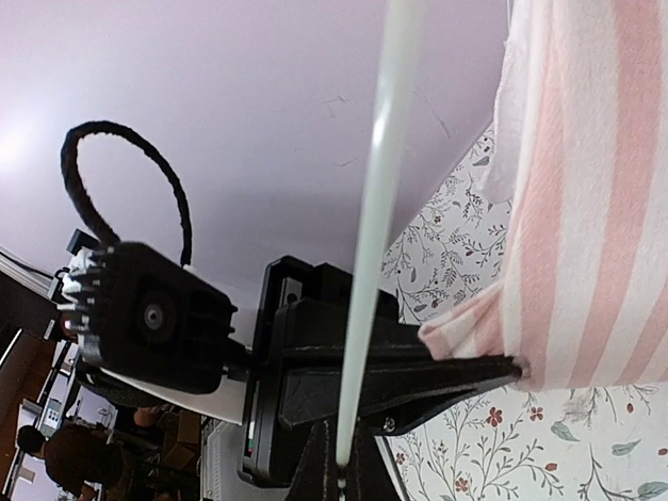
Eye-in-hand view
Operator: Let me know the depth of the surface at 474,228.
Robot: 0.467 metres.
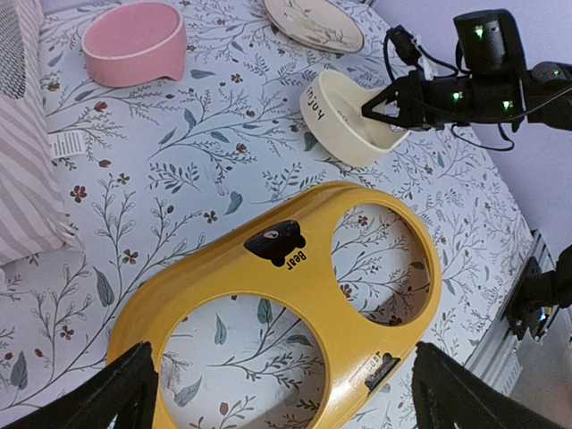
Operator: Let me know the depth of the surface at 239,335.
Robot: 0.246 metres.
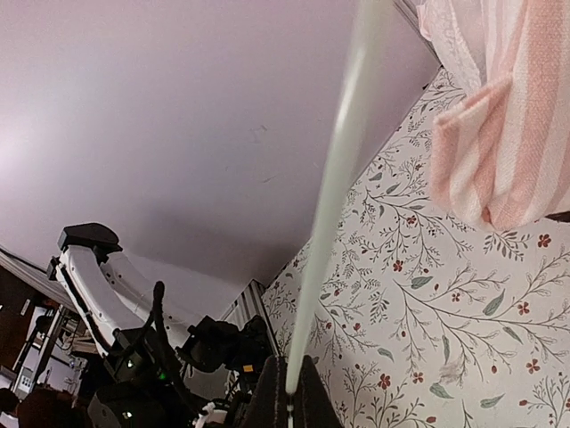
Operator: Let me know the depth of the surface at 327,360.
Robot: 0.407 metres.
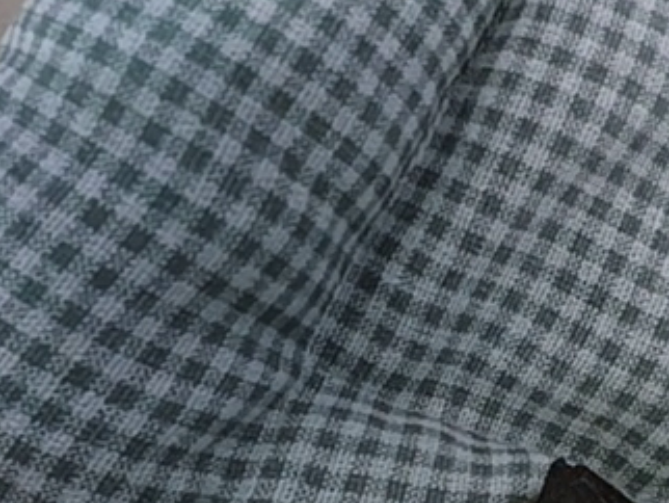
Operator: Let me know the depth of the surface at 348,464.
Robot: 0.093 metres.
